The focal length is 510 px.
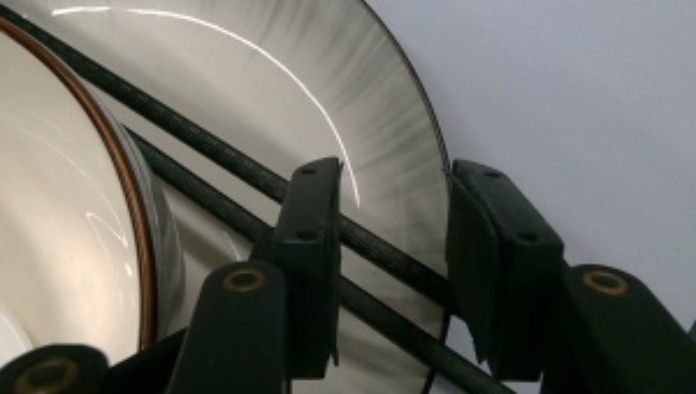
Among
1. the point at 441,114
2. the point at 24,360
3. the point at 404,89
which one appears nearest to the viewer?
the point at 24,360

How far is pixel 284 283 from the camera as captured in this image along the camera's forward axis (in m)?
0.07

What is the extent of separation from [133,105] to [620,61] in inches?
6.01

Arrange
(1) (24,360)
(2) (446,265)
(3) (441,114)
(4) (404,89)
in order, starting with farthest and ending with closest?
(3) (441,114)
(4) (404,89)
(2) (446,265)
(1) (24,360)

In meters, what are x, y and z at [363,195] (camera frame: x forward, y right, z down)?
(0.137, 0.004, 0.000)

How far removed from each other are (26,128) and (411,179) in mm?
89

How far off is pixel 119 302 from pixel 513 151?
0.12 metres

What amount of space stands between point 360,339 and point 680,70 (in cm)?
14.0

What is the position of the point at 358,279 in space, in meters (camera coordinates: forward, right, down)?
(0.114, 0.002, 0.018)

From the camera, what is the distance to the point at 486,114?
157 millimetres

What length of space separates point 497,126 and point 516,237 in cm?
8.9

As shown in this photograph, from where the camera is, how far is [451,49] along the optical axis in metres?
0.16

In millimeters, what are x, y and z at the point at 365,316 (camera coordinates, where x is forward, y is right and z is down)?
(100, 3, 24)

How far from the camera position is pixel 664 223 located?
0.15 meters

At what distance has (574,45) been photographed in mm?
163

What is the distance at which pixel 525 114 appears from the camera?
15.8 centimetres

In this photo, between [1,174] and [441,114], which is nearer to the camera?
[1,174]

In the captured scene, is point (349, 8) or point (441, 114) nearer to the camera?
point (349, 8)

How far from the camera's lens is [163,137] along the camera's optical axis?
142 millimetres

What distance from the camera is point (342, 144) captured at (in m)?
0.14

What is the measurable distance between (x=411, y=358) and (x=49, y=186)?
94 mm

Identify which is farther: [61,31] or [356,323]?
[61,31]

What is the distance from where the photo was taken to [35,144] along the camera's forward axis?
0.12 meters
